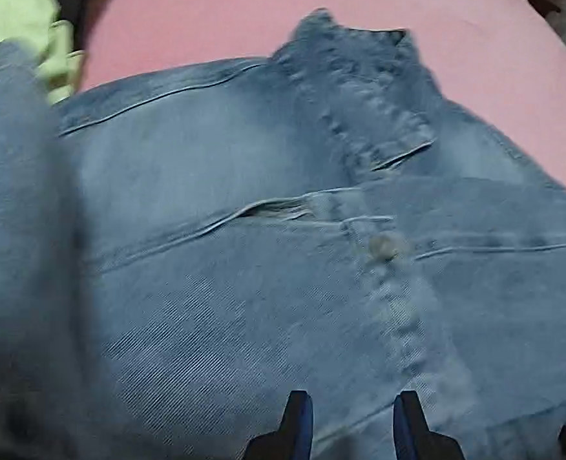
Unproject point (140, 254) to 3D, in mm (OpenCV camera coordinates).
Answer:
(-65, 9, 175)

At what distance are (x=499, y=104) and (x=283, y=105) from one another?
0.871ft

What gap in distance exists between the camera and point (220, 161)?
22.3 centimetres

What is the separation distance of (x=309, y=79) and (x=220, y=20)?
0.112m

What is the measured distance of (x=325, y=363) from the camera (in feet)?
0.547

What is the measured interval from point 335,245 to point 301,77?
146 mm

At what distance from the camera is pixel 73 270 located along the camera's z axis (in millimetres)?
157

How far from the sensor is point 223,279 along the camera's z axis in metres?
0.176

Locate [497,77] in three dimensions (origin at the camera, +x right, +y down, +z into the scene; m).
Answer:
(0.255, -0.205, 0.423)

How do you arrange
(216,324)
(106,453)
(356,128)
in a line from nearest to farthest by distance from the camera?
1. (106,453)
2. (216,324)
3. (356,128)

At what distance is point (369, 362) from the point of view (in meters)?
0.172

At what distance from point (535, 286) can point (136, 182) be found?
26.8cm

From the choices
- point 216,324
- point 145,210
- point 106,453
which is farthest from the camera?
point 145,210

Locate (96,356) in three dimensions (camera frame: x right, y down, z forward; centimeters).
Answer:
(-7.8, 4.7, 14.4)

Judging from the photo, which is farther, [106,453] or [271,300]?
[271,300]

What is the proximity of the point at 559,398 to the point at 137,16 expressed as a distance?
0.443 meters

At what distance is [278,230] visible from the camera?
19.7 centimetres

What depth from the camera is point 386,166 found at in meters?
0.258

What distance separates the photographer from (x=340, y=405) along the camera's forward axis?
0.157 m

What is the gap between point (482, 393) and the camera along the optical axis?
7.31 inches

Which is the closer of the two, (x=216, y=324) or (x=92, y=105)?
(x=216, y=324)

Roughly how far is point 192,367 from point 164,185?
9.7 cm

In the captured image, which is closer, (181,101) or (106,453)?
(106,453)
